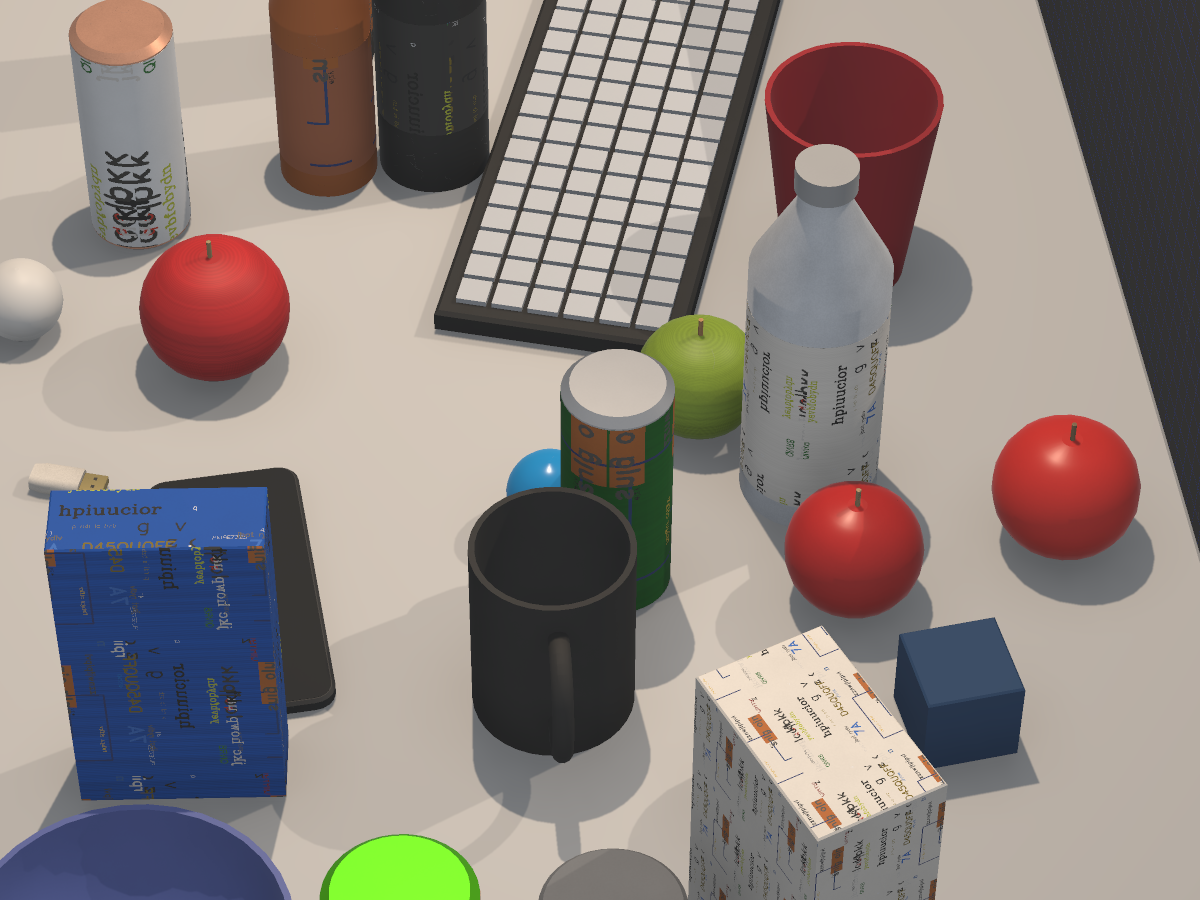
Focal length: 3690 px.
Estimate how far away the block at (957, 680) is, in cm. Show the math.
Real span ≈ 6.3 cm
Endpoints: (947, 626), (972, 760)
Span in pixels = √((972 - 947)² + (760 - 626)²) = 136 px
Distance = focal length × real span / span in pixels = 3690 × 6.3 / 136 = 170.9 cm
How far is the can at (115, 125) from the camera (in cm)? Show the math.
Real span ≈ 5.3 cm
Endpoints: (80, 129), (181, 119)
Span in pixels = √((181 - 80)² + (129 - 119)²) = 101 px
Distance = focal length × real span / span in pixels = 3690 × 5.3 / 101 = 193.6 cm
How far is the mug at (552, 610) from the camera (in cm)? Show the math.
Real span ≈ 12.5 cm
Endpoints: (552, 487), (552, 755)
Span in pixels = 755 - 487 = 268 px
Distance = focal length × real span / span in pixels = 3690 × 12.5 / 268 = 172.1 cm
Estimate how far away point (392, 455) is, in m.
1.855
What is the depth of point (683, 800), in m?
1.699
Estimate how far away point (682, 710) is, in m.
1.737
